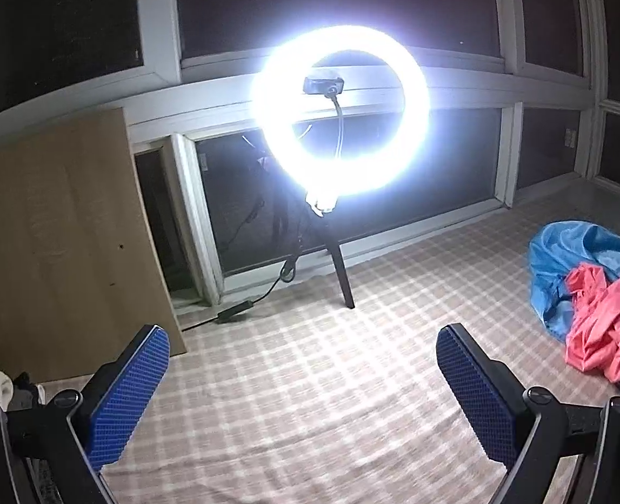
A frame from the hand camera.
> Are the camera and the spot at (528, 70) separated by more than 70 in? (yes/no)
no
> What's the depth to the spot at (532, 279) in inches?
24.5 in
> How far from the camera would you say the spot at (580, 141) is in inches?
44.2 in
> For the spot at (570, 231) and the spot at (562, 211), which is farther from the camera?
the spot at (562, 211)
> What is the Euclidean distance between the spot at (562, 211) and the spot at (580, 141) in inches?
24.1 in
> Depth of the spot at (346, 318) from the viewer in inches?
23.6 in
